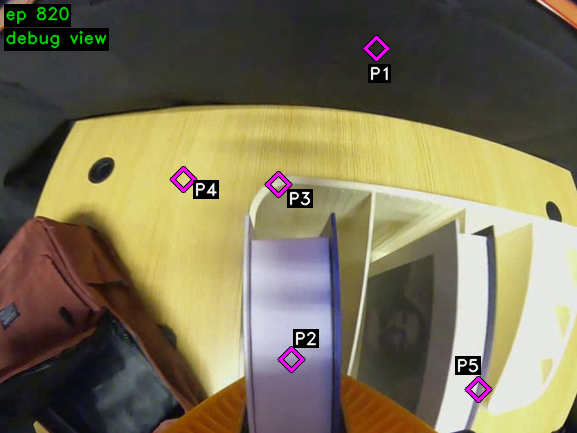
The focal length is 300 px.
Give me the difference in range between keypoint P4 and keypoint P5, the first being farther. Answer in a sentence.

From the viewpoint, keypoint P4 is farther than keypoint P5 by approximately 299 mm.

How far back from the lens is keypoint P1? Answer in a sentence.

Keypoint P1 appears at a camera distance of 254 mm.

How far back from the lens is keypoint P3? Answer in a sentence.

The camera is separated from keypoint P3 by 204 mm.

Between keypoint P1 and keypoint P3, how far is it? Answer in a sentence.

A string stretched from keypoint P3 to keypoint P1 would measure 216 mm.

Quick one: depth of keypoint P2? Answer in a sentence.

Seen from the camera, keypoint P2 lies at a depth of 104 mm.

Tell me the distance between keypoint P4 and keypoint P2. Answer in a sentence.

distance from keypoint P4 to keypoint P2 is roughly 366 mm

